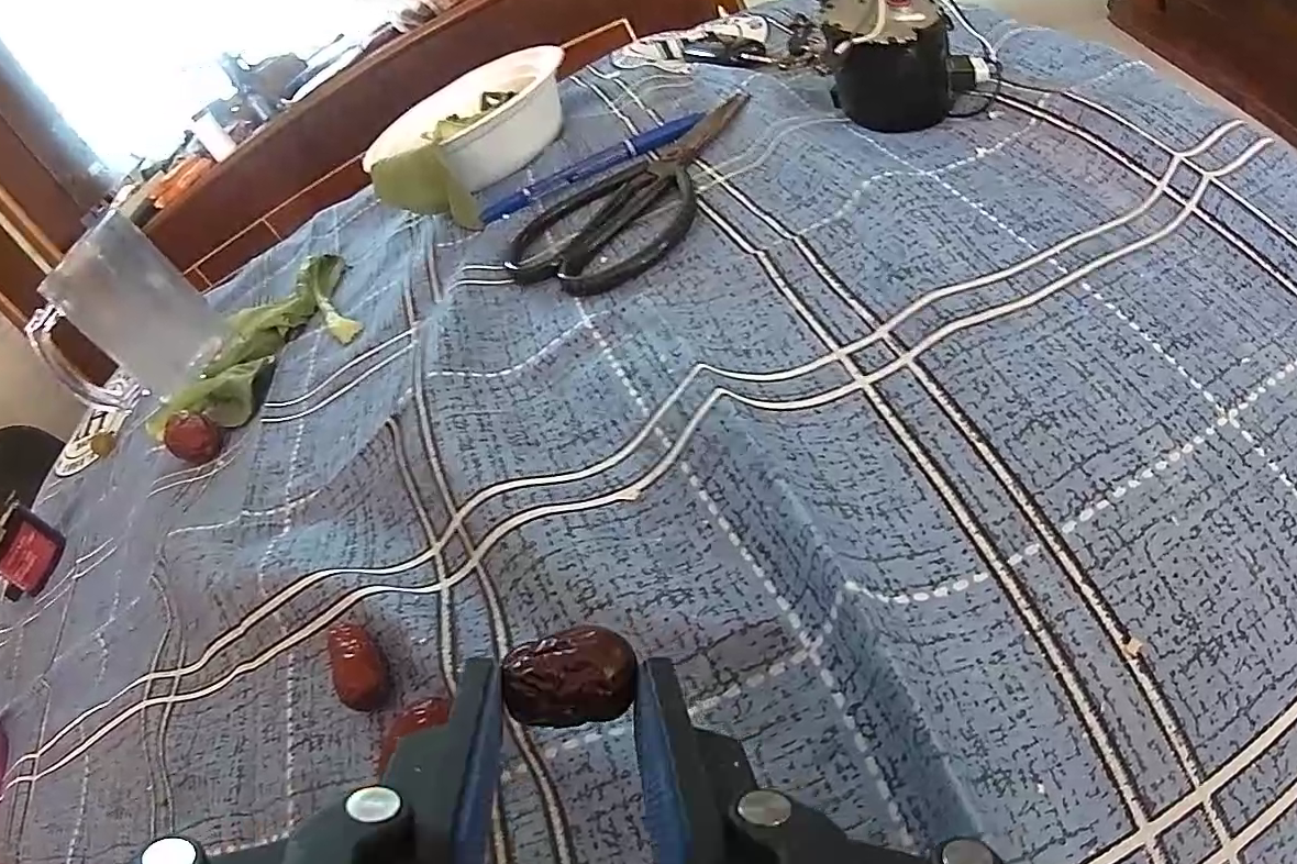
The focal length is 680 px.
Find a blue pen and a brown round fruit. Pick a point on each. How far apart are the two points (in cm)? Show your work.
Blue pen: pixel (671, 130), depth ≈ 32.4 cm
Brown round fruit: pixel (573, 676), depth ≈ 12.0 cm
Difference in the image plane ≈ 24.4 cm
Depth difference = 32.4 − 12.0 = 20.4 cm
Straight-line distance = √(difference in the image plane² + depth difference²) = √(24.4² + 20.4²) = 31.8 cm
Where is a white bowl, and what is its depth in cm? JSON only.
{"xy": [512, 135], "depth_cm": 36.2}
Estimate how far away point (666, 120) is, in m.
0.341
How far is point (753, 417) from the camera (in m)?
0.175
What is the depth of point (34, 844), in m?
0.233
